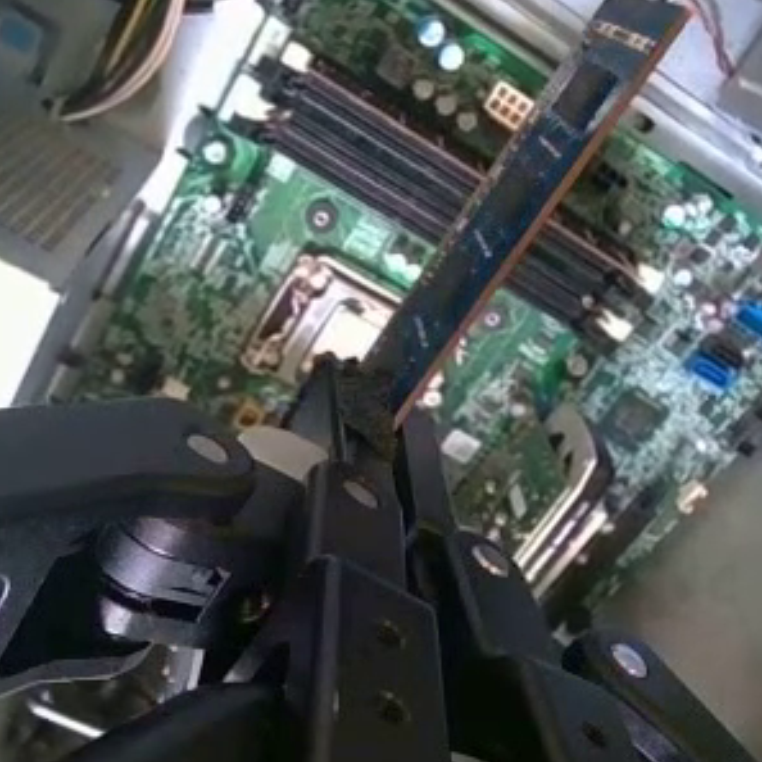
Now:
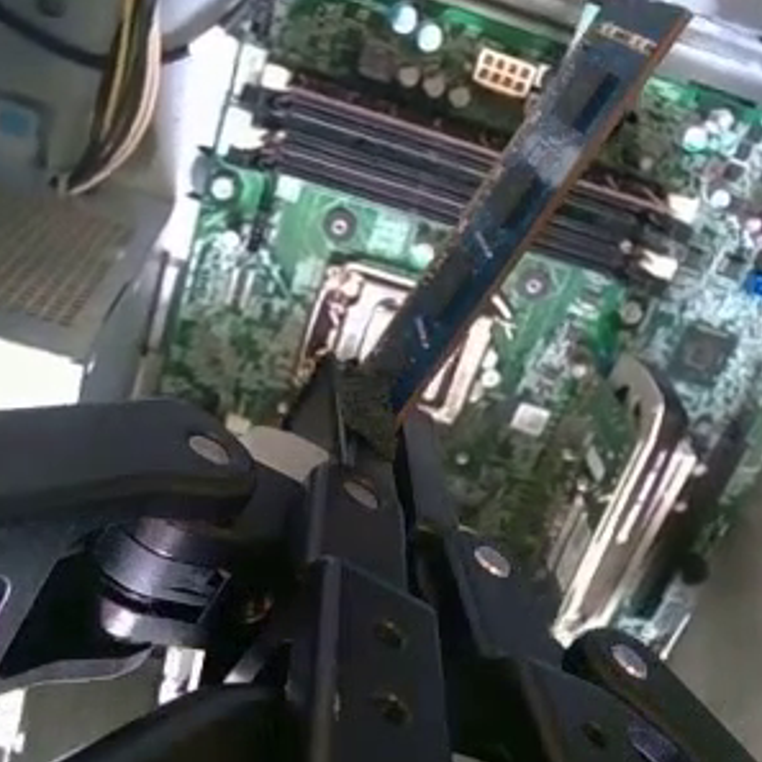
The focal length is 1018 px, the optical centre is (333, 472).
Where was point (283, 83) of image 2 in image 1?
[303, 64]
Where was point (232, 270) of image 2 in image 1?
[204, 235]
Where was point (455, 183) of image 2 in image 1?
[442, 202]
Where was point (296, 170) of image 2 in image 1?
[292, 152]
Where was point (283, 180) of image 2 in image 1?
[277, 159]
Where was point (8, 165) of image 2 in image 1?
[2, 74]
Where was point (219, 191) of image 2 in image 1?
[211, 154]
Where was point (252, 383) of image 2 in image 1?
[198, 351]
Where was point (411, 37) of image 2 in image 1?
[434, 52]
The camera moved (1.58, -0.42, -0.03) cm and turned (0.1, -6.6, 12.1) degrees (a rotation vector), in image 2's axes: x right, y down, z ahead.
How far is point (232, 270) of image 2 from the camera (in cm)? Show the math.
Match in image 1: (204, 235)
Lens distortion: small
With the camera's turn undone = (204, 235) rotated by (-0.1, 6.6, -12.1) degrees = (275, 259)
Disparity in x = 275 - 232 = 43 px
Pixels from centre = 275 - 333 = -58 px
Depth = (focal length · move right - pixels from centre · move ahead) / disparity = (1018 · 1.58 - (-58) · (-0.03)) / 43 = (1608.44 - 1.74) / 43 = 1606.7 / 43 = 37.4 cm
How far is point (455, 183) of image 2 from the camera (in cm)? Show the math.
Match in image 1: (442, 202)
Lens distortion: small
With the camera's turn undone = (442, 202) rotated by (-0.1, 6.6, -12.1) degrees = (501, 170)
Disparity in x = 501 - 455 = 46 px
Pixels from centre = 501 - 333 = 168 px
Depth = (focal length · move right - pixels from centre · move ahead) / disparity = (1018 · 1.58 - 168 · (-0.03)) / 46 = (1608.44 - (-5.04)) / 46 = 1613.48 / 46 = 35.1 cm
